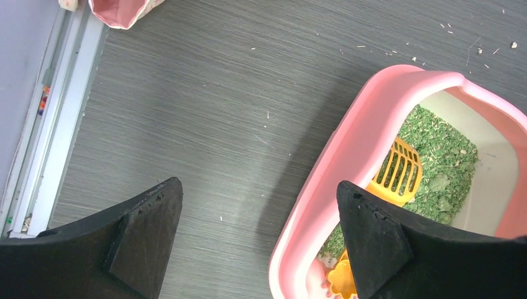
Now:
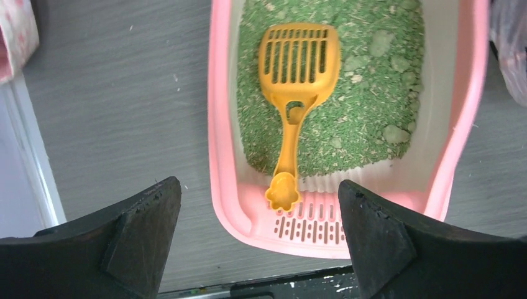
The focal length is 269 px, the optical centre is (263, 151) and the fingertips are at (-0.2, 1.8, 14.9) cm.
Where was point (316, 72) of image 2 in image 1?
[406, 189]
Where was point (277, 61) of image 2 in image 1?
[387, 165]
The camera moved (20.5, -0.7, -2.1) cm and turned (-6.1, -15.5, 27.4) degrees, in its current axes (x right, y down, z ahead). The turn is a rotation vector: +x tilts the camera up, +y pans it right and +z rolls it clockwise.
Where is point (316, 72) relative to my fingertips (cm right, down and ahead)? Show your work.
In image 1: (406, 189)
Lens distortion: small
Corrected for the turn = (406, 189) rotated by (6.1, 15.5, -27.4) degrees = (511, 61)
Parallax in x = 511 - 316 = 195 px
Pixels from centre = 511 - 263 = 248 px
Depth = (focal length * move right - pixels from centre * move ahead) / parallax = (269 * 20.5 - 248 * (-2.1)) / 195 = (5514.5 - (-520.8)) / 195 = 6035.3 / 195 = 31.0 cm
Right of the camera = (x - centre x) * depth / focal length = (316 - 263) * 31.0 / 269 = 6.1 cm
Down from the camera = (y - centre y) * depth / focal length = (72 - 151) * 31.0 / 269 = -9.1 cm
From the fingertips = (right, down, depth) - fingertips = (6.1, -9.1, 31.0) - (-0.2, 1.8, 14.9) = (6.3, -10.9, 16.1) cm
Would the fingertips close on that exact spot? no
